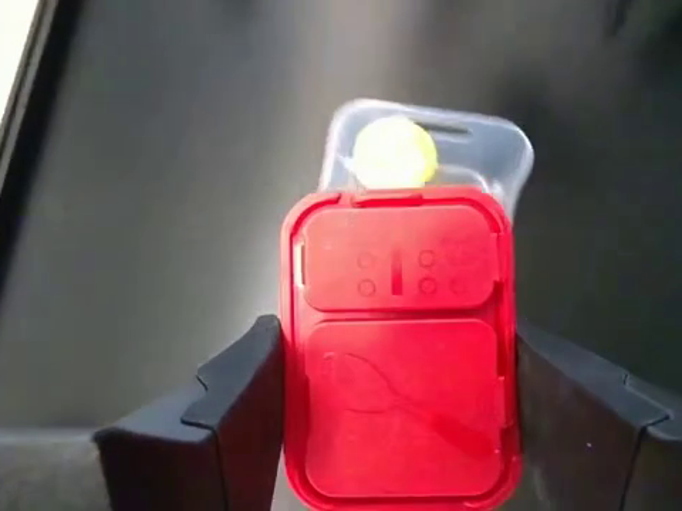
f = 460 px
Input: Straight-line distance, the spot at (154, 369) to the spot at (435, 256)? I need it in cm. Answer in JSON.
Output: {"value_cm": 36.5}
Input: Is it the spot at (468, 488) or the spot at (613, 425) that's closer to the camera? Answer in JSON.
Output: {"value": "spot at (613, 425)"}
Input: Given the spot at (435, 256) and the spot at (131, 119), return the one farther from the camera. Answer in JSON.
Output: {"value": "spot at (131, 119)"}
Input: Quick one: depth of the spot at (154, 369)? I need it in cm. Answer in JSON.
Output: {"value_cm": 39.2}
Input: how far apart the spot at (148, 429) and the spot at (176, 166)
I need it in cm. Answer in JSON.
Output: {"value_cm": 39.8}
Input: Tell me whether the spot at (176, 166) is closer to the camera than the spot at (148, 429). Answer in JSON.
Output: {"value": false}
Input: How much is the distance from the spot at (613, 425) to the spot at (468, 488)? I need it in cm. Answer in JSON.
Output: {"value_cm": 3.6}
